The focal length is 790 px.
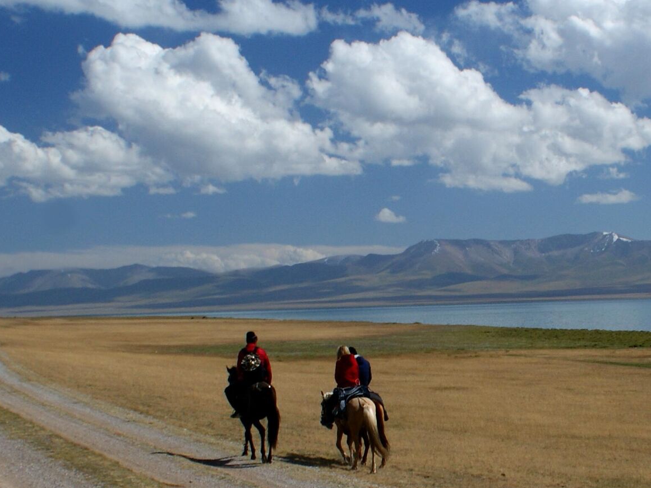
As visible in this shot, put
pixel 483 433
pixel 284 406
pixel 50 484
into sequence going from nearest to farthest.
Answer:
pixel 50 484 → pixel 483 433 → pixel 284 406

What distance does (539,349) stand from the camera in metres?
68.0

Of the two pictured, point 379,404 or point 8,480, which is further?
point 379,404

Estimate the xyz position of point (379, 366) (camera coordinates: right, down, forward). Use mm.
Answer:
(3501, 8032, 51904)

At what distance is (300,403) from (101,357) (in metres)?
29.8

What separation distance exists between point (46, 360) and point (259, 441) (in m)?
30.5

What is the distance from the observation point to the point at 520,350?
220 feet

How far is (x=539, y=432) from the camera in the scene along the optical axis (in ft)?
77.3

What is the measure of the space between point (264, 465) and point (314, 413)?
32.3 ft

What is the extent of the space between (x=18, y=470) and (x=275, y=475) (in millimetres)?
4751

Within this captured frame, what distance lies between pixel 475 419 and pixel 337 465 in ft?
34.3

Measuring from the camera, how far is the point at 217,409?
997 inches

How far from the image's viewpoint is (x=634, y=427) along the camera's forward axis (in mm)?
25004

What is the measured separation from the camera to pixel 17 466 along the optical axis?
14.6m

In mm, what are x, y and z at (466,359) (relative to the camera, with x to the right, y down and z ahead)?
(10134, 8376, 57332)

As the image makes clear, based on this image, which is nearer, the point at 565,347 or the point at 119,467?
the point at 119,467

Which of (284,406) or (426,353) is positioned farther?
(426,353)

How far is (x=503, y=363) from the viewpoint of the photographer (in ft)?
175

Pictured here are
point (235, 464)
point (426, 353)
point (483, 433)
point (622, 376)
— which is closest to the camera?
point (235, 464)

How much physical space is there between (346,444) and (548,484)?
17.2ft

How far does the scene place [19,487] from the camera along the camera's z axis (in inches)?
511

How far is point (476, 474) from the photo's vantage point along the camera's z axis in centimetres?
1603

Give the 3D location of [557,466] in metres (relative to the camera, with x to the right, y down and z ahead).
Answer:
(5.15, 4.97, 17.82)
